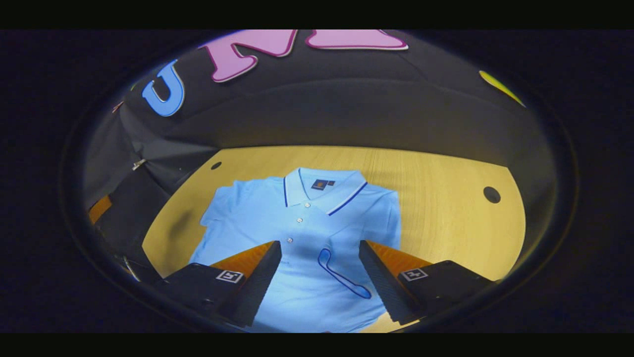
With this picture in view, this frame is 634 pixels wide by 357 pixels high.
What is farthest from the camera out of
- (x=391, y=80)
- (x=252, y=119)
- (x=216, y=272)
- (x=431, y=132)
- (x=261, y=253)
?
(x=252, y=119)

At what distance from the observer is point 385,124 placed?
0.321m

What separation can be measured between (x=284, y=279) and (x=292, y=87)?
40.7 cm

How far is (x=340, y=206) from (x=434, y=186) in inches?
8.81

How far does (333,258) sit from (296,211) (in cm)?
12.5

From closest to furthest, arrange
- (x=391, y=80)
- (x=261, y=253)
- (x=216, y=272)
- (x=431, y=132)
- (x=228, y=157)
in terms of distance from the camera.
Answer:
1. (x=216, y=272)
2. (x=261, y=253)
3. (x=391, y=80)
4. (x=431, y=132)
5. (x=228, y=157)

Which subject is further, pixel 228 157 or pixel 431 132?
pixel 228 157

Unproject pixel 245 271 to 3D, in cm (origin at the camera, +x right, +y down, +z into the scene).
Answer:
(-4.7, 6.6, 8.0)

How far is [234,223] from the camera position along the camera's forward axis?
0.302 meters

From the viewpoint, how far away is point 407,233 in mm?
229

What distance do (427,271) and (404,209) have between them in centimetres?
22.4

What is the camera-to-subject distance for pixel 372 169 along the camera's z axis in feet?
1.196

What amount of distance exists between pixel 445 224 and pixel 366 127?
0.302 metres

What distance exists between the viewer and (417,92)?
20.7 centimetres

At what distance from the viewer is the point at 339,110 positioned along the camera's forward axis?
12.54 inches

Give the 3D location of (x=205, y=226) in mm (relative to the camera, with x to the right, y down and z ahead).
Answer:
(-292, 131, 321)

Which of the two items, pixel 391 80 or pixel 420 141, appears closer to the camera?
pixel 391 80

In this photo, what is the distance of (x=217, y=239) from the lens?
279mm

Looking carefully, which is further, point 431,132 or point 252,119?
point 252,119

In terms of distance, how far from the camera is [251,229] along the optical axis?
0.940ft

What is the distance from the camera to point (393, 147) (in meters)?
0.393

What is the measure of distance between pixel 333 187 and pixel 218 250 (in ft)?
0.975

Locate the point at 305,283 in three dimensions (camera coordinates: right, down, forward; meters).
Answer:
(-0.019, 0.177, 0.198)
